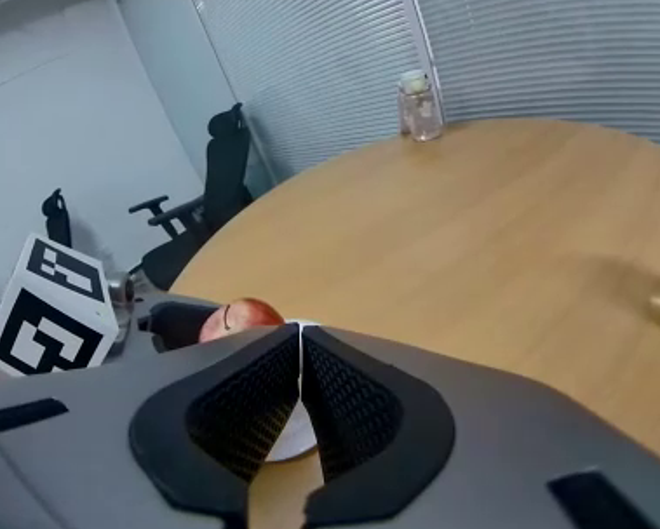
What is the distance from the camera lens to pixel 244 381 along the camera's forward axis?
8.0 centimetres

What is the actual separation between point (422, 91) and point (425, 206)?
0.352 m

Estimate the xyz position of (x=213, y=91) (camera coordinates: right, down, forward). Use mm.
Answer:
(-697, -1008, 1241)

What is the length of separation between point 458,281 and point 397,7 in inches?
33.45

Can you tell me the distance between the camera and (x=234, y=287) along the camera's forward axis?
1.351ft

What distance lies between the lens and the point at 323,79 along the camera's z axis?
882 mm

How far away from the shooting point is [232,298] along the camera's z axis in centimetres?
39.5

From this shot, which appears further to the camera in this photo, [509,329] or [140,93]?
[140,93]

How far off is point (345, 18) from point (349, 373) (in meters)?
1.044

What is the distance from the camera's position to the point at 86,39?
3.500ft

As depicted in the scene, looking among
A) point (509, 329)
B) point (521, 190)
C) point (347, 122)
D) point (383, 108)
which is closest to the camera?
point (509, 329)

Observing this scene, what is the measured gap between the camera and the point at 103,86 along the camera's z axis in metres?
1.326

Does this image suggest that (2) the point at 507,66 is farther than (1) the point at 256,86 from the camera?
No

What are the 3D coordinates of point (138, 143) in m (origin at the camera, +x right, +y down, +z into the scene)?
(-1.595, -0.927, 1.682)

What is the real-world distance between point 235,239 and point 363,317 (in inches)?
13.95

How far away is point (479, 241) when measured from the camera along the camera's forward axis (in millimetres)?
318

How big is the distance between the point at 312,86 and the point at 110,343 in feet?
3.703

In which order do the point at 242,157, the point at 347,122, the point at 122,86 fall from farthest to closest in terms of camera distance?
the point at 122,86 → the point at 242,157 → the point at 347,122

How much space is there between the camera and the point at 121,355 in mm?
150

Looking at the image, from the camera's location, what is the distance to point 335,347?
9.5 centimetres

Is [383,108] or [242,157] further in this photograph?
[242,157]

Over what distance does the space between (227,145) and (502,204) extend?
4.255ft

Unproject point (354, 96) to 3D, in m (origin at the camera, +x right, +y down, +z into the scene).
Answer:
(0.108, -0.638, 0.876)
